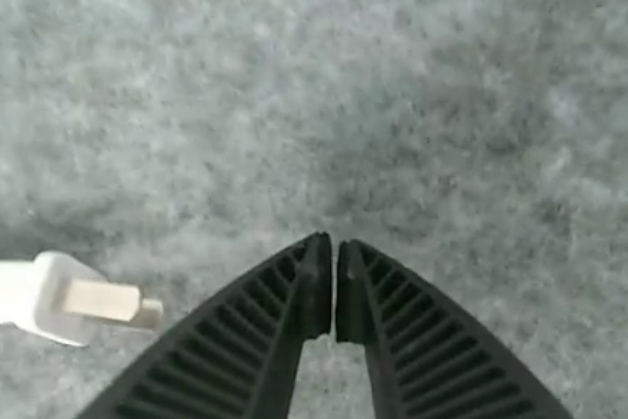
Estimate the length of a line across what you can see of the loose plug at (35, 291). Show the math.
Real size ≈ 1.5 cm
Endpoints: (26, 332), (45, 252)
Size in pixels = √((45 - 26)² + (332 - 252)²) = 82 px
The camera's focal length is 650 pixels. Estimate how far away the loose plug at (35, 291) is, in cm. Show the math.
Depth = focal length × real size / size in pixels = 650 × 1.5 / 82 = 11.9 cm
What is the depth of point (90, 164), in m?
0.14
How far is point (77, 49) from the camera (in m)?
0.14
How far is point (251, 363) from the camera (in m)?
0.10
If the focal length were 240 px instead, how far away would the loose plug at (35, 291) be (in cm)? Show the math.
Depth = focal length × real size / size in pixels = 240 × 1.5 / 82 = 4.4 cm
